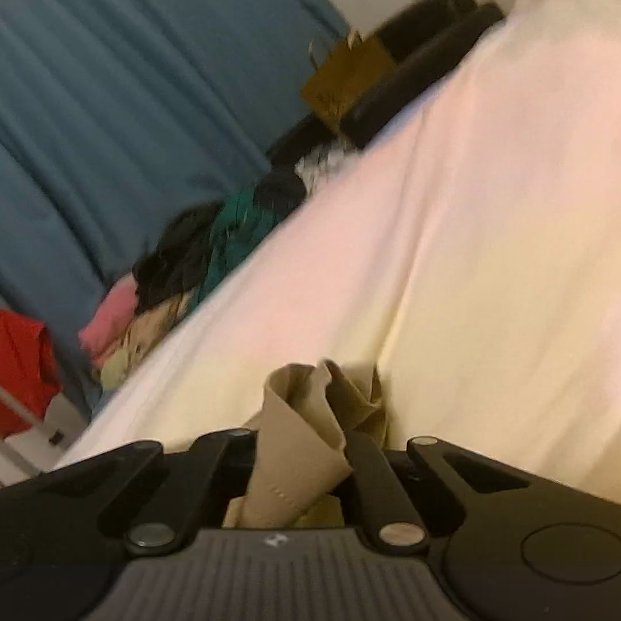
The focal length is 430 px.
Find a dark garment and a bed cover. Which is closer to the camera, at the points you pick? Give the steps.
Dark garment: pixel (174, 269), depth ≈ 104.9 cm
Bed cover: pixel (524, 256), depth ≈ 14.9 cm
Compare the depths: 14.9 < 104.9
Answer: bed cover
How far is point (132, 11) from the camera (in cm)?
113.1
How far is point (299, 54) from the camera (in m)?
1.38
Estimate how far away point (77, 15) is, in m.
1.09
